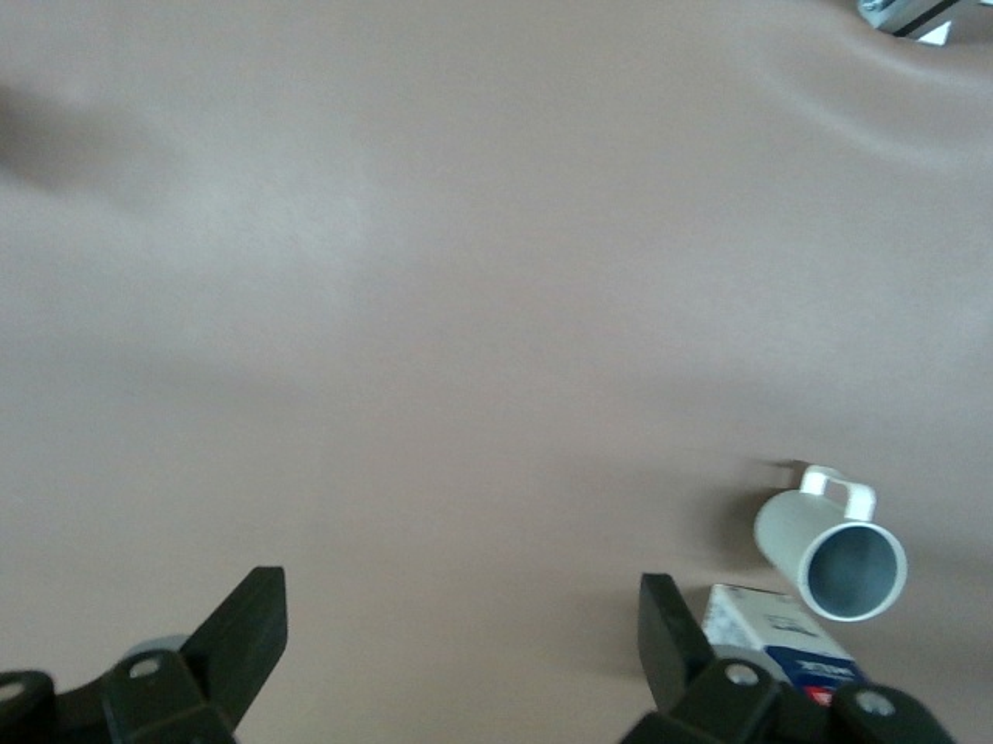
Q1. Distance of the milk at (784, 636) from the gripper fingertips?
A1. 43.5 centimetres

